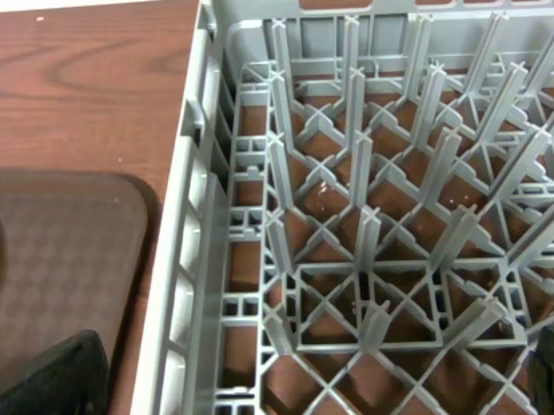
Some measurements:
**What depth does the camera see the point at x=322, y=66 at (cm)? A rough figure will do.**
Roughly 40 cm from the viewpoint.

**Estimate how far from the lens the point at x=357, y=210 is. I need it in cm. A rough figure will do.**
33 cm, roughly.

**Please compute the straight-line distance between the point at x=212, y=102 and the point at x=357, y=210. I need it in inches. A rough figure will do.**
Around 5 in.

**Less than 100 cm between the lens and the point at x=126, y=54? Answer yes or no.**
Yes

